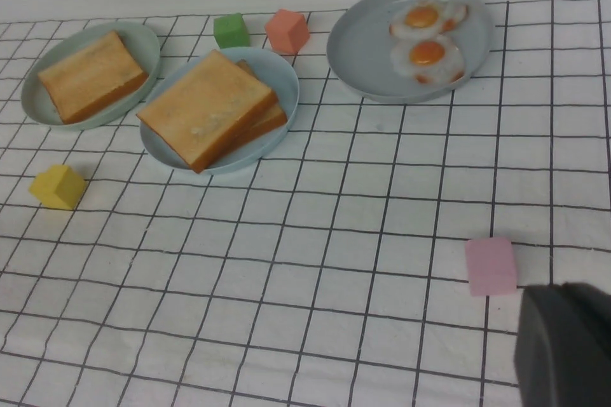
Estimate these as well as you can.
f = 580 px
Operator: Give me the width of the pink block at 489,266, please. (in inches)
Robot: 1.5 in
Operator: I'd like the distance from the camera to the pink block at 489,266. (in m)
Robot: 0.444 m
